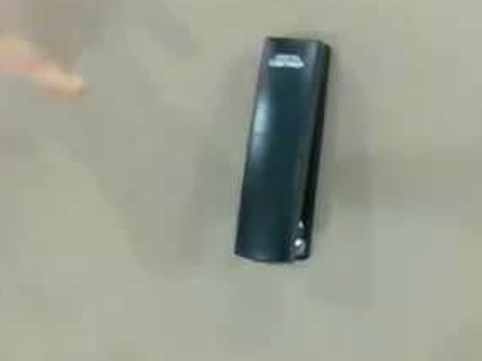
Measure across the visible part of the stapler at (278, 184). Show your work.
Actual span: about 10.9 cm
Edge pixels: (270, 263), (295, 39)
Span in pixels = sqrt((295 - 270)^2 + (263 - 39)^2) = 225 px
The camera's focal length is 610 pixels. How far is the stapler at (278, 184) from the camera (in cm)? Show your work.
Distance from the camera = focal length * actual span / span in pixels = 610 * 10.9 / 225 = 29.6 cm
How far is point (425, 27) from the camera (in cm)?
30.3
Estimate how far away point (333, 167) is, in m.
0.33
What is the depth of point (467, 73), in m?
0.30
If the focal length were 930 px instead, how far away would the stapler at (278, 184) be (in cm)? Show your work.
Distance from the camera = focal length * actual span / span in pixels = 930 * 10.9 / 225 = 45.1 cm
